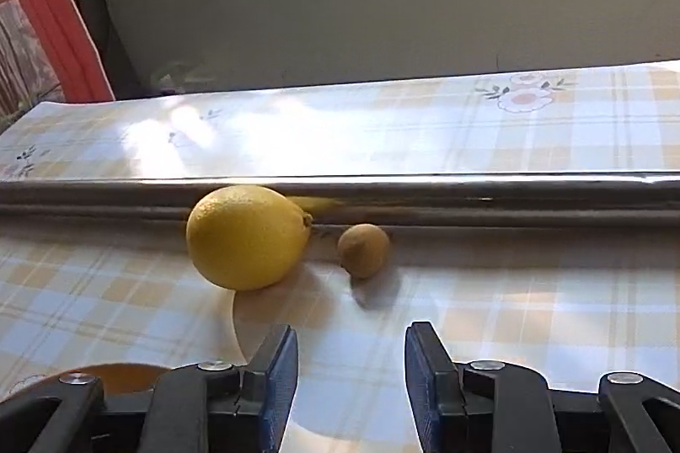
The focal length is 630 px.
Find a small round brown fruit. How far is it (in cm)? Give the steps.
Location: (363, 247)
Edge pixels: (342, 267), (386, 233)
Size in the image = sqrt((386 - 342)**2 + (267 - 233)**2) = 56 px
True size ~ 2.8 cm
Depth = focal length * true size / size in the image = 630 * 2.8 / 56 = 31.5 cm
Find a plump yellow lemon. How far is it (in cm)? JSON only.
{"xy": [247, 237], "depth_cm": 30.7}
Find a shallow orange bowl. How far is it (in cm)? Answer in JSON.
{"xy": [124, 375], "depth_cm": 26.9}
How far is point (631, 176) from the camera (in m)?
0.286
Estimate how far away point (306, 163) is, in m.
0.431
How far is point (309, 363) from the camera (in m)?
0.285
